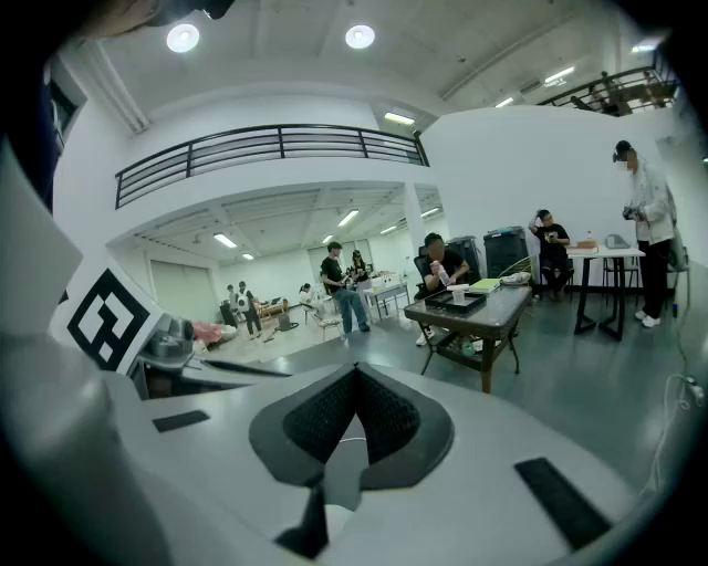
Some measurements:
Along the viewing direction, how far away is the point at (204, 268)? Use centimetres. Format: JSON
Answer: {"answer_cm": 493.0}
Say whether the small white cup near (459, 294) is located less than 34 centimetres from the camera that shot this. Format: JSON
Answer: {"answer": false}
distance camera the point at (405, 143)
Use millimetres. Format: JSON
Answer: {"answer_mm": 3172}
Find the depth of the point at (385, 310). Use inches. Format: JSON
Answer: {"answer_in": 117.1}
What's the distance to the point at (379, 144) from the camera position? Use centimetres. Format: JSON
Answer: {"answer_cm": 290.5}
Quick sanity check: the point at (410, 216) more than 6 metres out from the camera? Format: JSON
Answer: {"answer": false}
